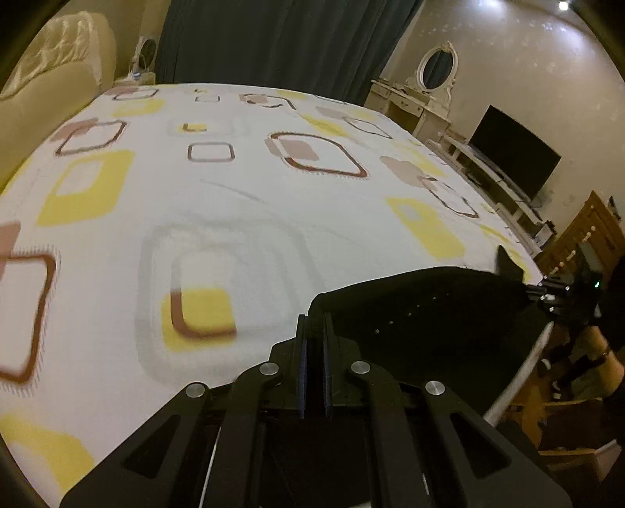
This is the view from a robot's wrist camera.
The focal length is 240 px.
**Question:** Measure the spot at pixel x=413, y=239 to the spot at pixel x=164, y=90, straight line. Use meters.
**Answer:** Approximately 1.264 meters

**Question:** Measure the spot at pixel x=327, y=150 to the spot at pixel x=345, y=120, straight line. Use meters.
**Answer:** Approximately 0.496 meters

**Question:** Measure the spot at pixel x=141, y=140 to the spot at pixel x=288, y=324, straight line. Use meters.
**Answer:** Approximately 0.573 meters

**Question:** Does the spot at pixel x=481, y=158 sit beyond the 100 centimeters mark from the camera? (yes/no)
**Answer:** Yes

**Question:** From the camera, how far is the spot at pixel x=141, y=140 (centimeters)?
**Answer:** Approximately 42.3 centimeters

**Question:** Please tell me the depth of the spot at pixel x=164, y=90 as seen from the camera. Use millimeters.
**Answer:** Approximately 768 millimeters

